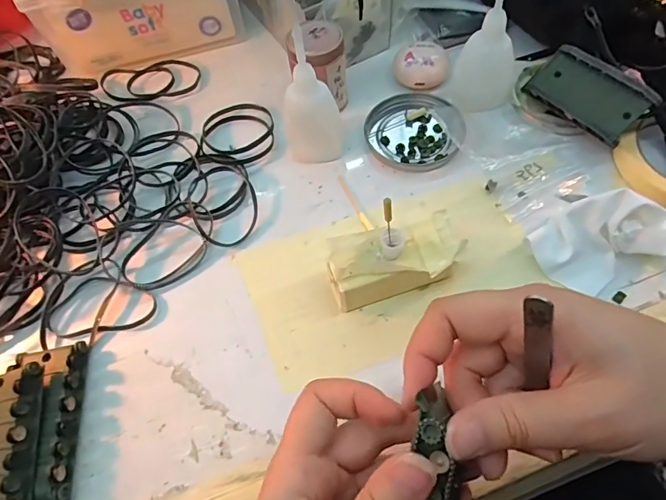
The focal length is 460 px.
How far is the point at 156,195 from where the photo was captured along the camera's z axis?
0.370 metres

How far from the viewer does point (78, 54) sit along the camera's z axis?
1.412ft

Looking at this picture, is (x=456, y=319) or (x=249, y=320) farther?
(x=249, y=320)

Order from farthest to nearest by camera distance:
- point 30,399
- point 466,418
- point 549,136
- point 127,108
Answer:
point 127,108, point 549,136, point 30,399, point 466,418

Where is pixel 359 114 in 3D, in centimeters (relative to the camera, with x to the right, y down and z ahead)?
(2.3, -11.7, 39.6)

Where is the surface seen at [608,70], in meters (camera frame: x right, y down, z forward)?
(0.205, -0.134, 0.335)

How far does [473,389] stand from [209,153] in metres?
0.279

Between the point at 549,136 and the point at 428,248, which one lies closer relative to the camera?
the point at 428,248

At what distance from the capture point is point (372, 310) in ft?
0.995

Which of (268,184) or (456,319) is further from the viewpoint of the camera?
(268,184)

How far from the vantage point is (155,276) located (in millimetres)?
329

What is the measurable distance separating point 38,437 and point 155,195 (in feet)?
0.604

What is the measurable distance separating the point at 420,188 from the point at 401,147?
0.154 feet

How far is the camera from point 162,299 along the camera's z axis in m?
0.322

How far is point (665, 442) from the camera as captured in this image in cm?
16.2

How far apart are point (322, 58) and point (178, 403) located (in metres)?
0.261

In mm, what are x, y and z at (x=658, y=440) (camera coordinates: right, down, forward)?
(114, 67, 161)

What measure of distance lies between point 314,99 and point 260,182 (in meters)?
0.081

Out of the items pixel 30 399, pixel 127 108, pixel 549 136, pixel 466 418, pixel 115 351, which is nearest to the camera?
pixel 466 418

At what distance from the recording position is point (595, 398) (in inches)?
6.64

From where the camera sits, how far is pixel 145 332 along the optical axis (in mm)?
312

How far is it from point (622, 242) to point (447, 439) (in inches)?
8.10

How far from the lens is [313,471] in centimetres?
19.4
